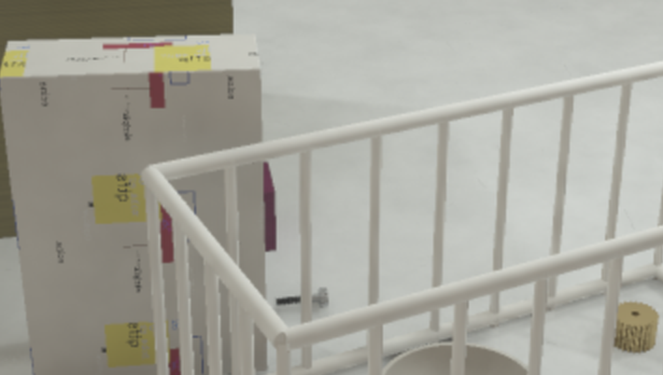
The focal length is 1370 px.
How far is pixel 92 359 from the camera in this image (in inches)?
35.73

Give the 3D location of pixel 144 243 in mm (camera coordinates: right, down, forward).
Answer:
(-116, 35, 871)

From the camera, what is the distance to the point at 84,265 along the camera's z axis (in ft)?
2.869

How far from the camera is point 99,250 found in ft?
2.856

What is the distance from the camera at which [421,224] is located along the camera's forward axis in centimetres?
110.3

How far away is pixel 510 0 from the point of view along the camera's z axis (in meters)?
1.563

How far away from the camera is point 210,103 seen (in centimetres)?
83.1

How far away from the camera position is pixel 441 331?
3.116 feet

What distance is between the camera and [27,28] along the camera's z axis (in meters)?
1.011

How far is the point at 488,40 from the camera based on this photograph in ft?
4.776
